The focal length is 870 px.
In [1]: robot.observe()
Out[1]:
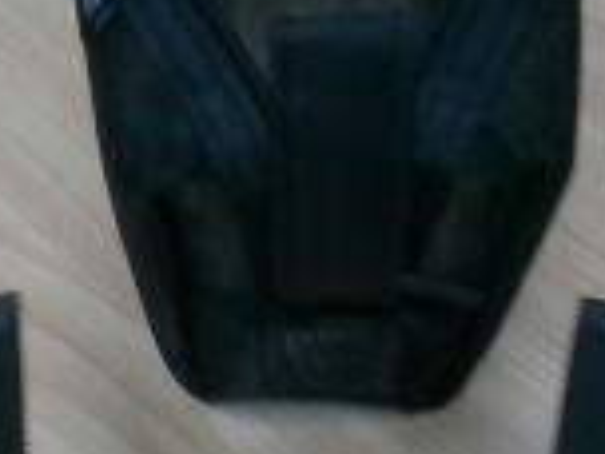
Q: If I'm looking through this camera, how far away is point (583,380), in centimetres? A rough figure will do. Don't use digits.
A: Ten centimetres
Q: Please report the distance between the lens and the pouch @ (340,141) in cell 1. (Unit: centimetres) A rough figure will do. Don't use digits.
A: Twelve centimetres
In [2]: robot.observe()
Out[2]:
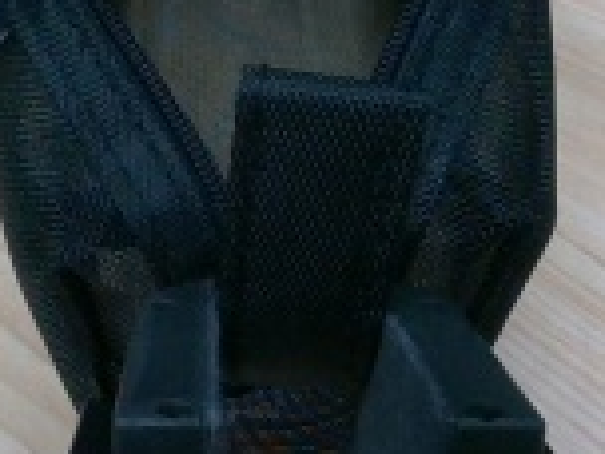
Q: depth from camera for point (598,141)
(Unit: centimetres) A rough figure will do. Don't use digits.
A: Twenty-one centimetres
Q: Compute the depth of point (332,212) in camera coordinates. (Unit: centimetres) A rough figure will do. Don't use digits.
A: Nine centimetres
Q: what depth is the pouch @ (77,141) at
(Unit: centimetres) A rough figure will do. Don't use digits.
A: Nine centimetres
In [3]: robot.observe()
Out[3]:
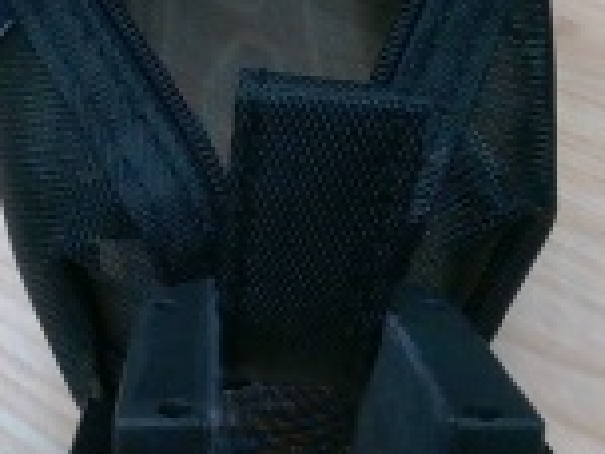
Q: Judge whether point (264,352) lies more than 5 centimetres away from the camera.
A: Yes
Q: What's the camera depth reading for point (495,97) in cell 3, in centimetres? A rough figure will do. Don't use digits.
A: Ten centimetres
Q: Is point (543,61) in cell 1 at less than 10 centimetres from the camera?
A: No
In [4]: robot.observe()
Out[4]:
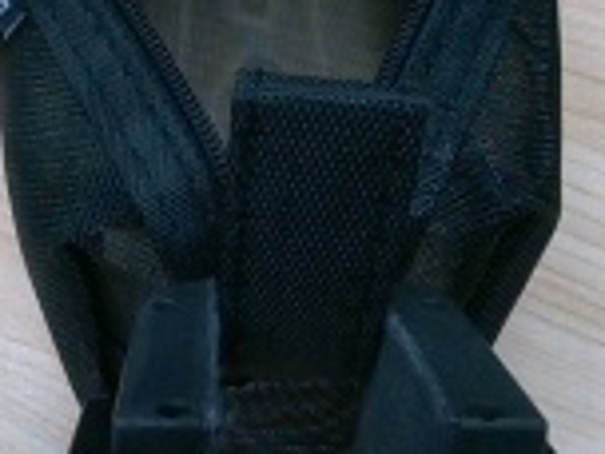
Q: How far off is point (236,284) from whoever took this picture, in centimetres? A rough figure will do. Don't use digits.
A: Nine centimetres
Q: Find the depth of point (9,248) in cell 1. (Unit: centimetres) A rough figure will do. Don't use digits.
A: Twenty centimetres
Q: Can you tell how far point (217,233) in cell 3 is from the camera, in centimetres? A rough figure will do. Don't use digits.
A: Nine centimetres
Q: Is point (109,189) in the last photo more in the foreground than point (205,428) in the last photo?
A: No
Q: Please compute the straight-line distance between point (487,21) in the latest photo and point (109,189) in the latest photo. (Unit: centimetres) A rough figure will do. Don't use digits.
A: Five centimetres
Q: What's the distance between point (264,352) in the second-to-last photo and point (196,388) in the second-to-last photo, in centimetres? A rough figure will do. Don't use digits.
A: Two centimetres
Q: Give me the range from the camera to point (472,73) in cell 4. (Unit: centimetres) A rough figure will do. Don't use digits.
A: Ten centimetres
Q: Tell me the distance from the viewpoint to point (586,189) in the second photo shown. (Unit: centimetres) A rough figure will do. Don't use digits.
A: Twenty centimetres
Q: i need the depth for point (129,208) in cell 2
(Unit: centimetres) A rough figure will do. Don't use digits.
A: Nine centimetres
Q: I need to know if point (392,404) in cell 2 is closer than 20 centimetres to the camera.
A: Yes
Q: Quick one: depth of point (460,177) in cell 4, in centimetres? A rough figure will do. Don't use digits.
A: Ten centimetres
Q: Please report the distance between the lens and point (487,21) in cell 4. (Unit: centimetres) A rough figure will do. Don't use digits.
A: Ten centimetres
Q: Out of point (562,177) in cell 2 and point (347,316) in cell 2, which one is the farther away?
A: Point (562,177) in cell 2
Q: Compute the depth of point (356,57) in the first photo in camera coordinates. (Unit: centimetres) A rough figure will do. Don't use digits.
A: Eleven centimetres
